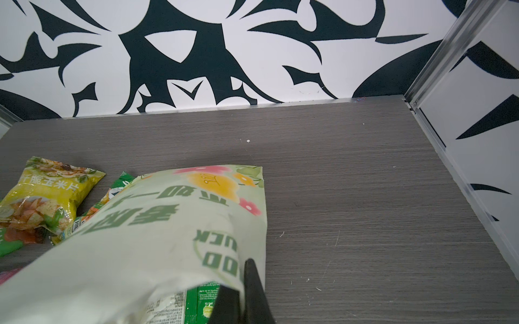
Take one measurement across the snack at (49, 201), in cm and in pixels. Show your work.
True size ~ 12.3 cm
Opposite edges: (44, 227), (58, 162)
Size in the image = sqrt((58 - 44)**2 + (227 - 162)**2) = 66 px
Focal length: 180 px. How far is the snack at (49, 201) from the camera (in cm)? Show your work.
Depth = focal length * true size / size in the image = 180 * 12.3 / 66 = 33.5 cm
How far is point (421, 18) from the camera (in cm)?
36.5
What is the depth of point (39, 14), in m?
0.370
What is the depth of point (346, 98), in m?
0.504
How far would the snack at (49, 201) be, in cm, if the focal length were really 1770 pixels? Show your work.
Depth = focal length * true size / size in the image = 1770 * 12.3 / 66 = 329.9 cm
